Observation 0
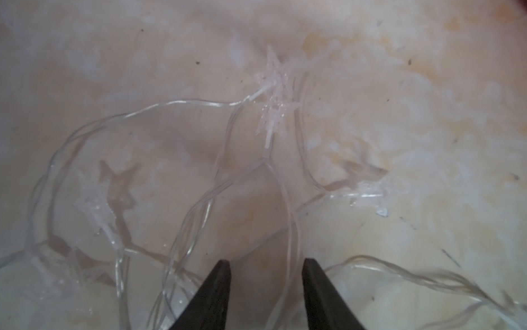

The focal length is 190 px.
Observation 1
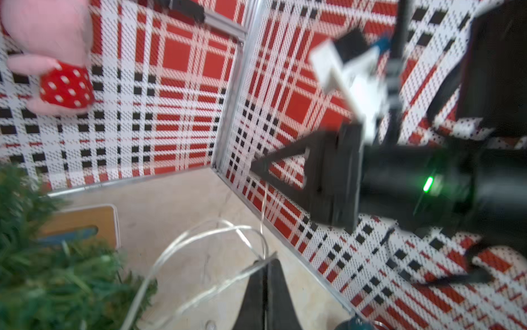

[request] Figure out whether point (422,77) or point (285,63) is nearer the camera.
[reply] point (422,77)
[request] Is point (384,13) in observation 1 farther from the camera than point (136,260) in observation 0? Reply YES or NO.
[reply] YES
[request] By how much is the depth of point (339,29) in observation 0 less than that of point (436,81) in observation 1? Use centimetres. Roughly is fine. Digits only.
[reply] 22
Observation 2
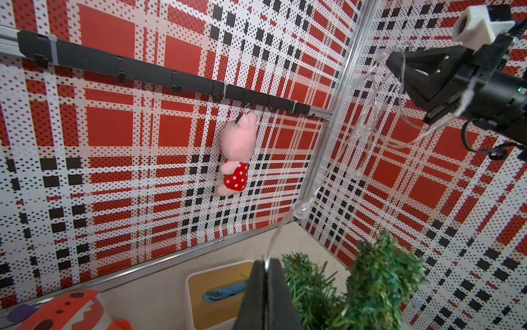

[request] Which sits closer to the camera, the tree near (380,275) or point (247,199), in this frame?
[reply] tree near (380,275)
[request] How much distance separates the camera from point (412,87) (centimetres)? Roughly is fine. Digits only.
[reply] 26
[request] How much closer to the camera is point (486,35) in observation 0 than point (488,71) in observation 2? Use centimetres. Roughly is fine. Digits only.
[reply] 5
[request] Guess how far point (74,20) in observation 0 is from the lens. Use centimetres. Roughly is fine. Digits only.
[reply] 12
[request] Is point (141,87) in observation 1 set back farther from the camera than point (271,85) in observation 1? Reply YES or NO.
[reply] NO
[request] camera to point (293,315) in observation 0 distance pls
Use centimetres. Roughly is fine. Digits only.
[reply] 10
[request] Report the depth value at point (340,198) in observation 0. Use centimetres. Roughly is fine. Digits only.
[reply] 11
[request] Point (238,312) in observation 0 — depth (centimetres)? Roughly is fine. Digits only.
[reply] 10
